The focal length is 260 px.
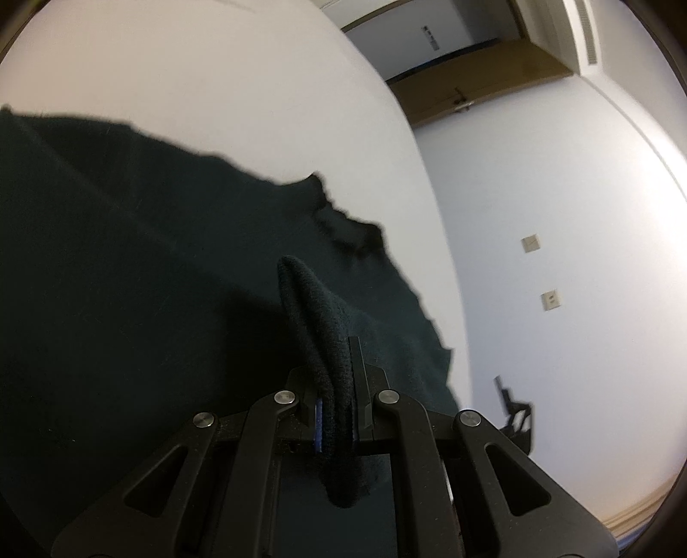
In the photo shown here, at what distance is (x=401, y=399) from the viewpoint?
8.0 centimetres

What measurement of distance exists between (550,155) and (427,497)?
2.322 metres

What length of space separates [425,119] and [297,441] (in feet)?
9.016

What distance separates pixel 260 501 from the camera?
4.1 centimetres

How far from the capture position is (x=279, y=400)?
8.0 cm

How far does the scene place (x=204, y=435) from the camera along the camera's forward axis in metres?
0.062

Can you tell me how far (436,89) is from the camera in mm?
2163

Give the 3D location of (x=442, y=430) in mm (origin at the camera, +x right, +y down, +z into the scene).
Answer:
(34, 49, 71)

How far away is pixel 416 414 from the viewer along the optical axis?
0.073m

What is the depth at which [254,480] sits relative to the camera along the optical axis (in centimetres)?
4.7

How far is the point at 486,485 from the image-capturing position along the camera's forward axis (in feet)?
0.141

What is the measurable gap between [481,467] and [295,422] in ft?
0.189

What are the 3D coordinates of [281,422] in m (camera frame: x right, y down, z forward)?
(-0.018, 0.045, 0.075)
